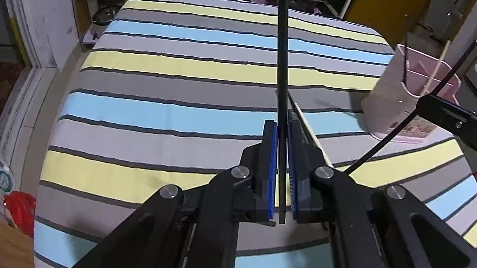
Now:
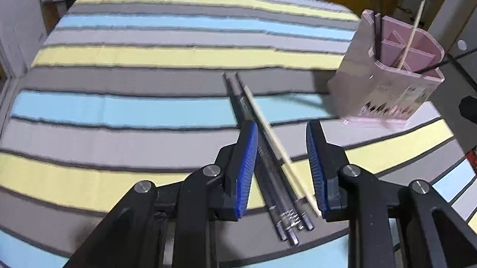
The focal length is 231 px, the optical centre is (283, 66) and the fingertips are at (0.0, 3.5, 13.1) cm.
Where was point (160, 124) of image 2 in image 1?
[225, 132]
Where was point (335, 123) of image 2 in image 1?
[365, 137]
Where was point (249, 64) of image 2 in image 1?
[297, 82]
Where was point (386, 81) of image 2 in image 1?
[413, 105]
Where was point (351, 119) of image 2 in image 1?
[379, 135]
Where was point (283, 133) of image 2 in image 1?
[326, 144]
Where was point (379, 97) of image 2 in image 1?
[404, 118]
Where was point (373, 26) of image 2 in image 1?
[404, 57]
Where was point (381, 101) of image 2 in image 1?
[406, 121]
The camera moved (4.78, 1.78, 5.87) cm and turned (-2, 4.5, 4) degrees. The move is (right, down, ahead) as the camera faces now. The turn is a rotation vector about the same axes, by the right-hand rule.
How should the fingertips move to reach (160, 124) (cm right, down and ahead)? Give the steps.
Match in image 1: (225, 132)
Lens distortion: too large to triangulate
Estimated depth ≈ 24.0 cm
Right of the camera ≈ -14.5 cm
Down from the camera ≈ 6.8 cm
Offset = (right, down, depth) − fingertips = (-14.5, 6.8, 24.0) − (0.0, 3.5, 13.1) = (-14.5, 3.3, 10.9) cm
Is that point where the fingertips would close? no
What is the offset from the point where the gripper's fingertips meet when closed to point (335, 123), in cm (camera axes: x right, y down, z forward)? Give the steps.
Match in image 1: (365, 137)
Lens distortion: too large to triangulate
Estimated depth ≈ 32.3 cm
Right of the camera ≈ 7.5 cm
Down from the camera ≈ 8.2 cm
Offset = (right, down, depth) − fingertips = (7.5, 8.2, 32.3) − (0.0, 3.5, 13.1) = (7.5, 4.7, 19.2) cm
Is that point where the fingertips would close? no
